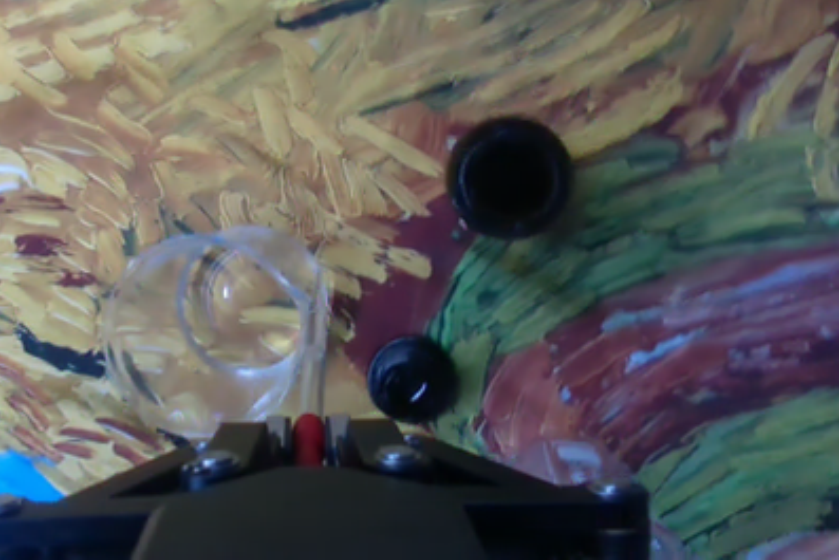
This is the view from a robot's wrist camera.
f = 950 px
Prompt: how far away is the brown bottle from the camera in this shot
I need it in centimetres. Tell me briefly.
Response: Close to 39.0 centimeters.

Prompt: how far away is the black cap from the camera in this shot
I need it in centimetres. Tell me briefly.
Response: Close to 47.4 centimeters.

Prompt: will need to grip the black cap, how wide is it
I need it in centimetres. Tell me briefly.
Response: It's about 4.6 centimeters across.

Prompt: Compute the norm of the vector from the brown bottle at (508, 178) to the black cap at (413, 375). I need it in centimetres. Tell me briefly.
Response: 13.3 centimeters or so.

